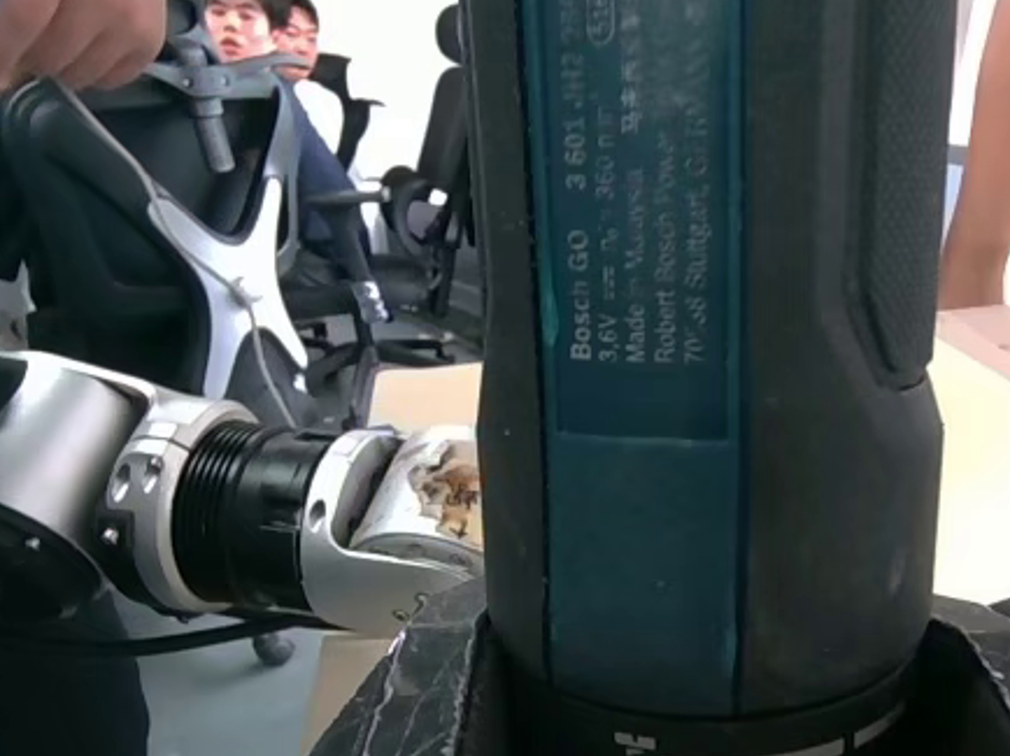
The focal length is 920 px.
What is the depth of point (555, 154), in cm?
6.1
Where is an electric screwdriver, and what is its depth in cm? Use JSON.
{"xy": [710, 422], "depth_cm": 6.3}
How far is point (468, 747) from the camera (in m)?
0.066
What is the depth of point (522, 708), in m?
0.077
